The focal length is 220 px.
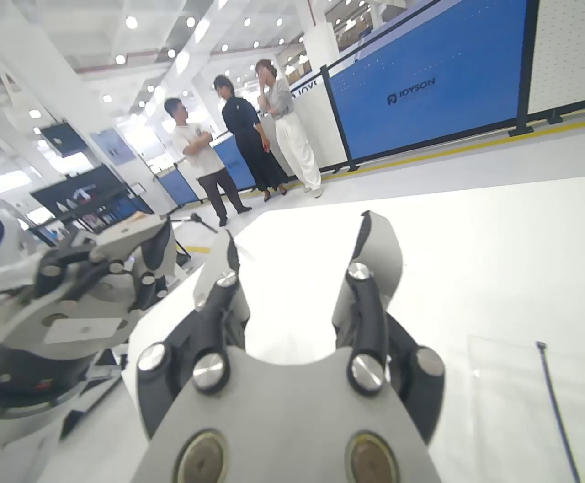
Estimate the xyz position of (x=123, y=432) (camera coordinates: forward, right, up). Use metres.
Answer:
(1.092, -0.951, -1.097)

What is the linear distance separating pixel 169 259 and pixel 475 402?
0.29 metres

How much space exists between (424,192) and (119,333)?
1.83 metres

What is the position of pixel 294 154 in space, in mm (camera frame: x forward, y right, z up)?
(2046, -25, 750)

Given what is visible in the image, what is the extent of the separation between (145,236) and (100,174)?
4.68m

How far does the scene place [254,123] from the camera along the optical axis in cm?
224.6

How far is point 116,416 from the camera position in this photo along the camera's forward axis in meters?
1.19

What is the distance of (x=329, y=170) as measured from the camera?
9.360 ft

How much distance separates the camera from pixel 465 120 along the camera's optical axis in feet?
5.99

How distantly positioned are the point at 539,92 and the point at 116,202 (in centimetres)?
500.8

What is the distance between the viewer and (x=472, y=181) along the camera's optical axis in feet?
4.78

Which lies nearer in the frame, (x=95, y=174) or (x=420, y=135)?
(x=420, y=135)

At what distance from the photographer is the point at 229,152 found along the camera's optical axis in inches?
127.18

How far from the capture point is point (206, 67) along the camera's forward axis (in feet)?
14.29

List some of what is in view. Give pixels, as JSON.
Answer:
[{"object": "clear sheet", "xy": [498, 366]}, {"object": "zip tie", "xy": [554, 397]}]

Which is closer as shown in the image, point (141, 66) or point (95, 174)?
point (95, 174)

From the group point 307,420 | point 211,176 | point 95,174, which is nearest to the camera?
point 307,420

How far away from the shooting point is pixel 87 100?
353.5cm
